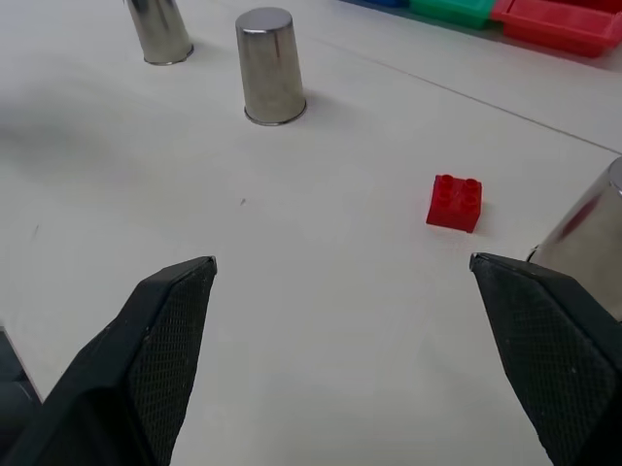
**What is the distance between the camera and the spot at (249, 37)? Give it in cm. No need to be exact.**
30 cm

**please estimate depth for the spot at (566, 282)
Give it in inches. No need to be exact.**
3 in

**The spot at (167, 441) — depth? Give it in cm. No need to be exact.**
7 cm

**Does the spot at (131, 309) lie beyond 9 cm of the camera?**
no

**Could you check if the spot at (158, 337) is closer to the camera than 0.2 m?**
yes

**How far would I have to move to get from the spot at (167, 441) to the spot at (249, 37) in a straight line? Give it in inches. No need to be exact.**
12 in

